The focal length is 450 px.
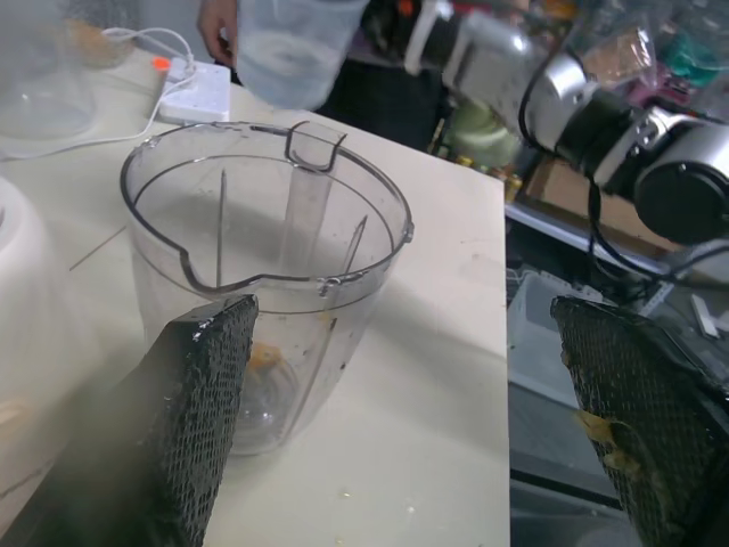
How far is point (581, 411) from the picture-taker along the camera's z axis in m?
0.088

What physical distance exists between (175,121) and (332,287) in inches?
20.15

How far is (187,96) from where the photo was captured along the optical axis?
60.1 cm

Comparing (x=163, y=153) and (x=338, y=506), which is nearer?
(x=163, y=153)

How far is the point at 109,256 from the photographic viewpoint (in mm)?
387

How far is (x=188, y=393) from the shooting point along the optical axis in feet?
0.205

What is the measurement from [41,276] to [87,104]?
1.517ft

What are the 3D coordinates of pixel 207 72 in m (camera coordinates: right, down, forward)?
(-0.239, -0.308, 0.686)

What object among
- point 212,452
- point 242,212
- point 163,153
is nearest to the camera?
point 212,452

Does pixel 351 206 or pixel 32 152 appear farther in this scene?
pixel 32 152

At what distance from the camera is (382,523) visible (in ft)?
0.922

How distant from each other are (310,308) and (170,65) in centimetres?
65.7

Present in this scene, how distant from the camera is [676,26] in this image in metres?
1.250

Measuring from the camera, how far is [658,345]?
2.79 inches

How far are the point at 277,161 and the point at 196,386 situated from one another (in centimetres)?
21.5

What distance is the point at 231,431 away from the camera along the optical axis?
0.084m

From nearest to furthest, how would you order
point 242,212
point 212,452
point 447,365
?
point 212,452 < point 242,212 < point 447,365

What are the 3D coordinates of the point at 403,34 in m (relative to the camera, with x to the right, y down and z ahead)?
(0.030, -0.180, 0.338)

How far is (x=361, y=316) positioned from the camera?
0.211 meters

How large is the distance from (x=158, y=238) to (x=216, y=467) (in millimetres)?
106

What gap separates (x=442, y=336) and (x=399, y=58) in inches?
9.54

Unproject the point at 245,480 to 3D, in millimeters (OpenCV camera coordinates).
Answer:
(-74, 130, 280)

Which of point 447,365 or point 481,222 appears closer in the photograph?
point 447,365
